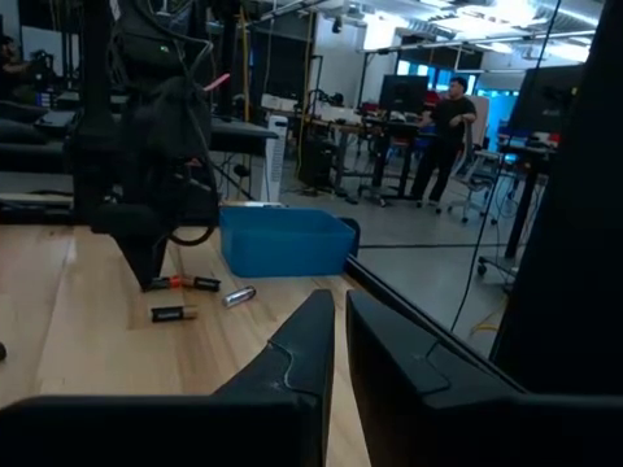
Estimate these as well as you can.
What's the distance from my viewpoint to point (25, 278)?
~0.48 meters.

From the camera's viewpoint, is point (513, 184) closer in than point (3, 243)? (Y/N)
N.

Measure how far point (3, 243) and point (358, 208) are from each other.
~4.24 meters.

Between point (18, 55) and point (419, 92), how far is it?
~4.32 meters.

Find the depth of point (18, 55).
~4.31 meters.

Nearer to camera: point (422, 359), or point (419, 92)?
Point (422, 359).

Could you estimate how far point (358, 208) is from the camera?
~4.68 meters.

